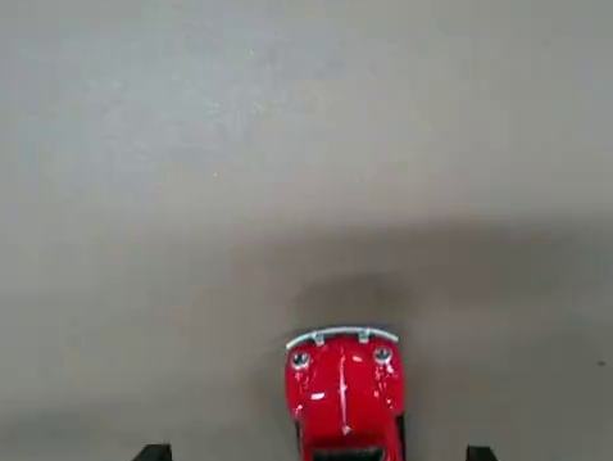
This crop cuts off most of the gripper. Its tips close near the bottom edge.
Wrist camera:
the red toy car at (346, 452) depth along approach from fingertips:
0.8 inches
the red toy car at (346, 452) offset left or right of the gripper:
0.3 inches to the right
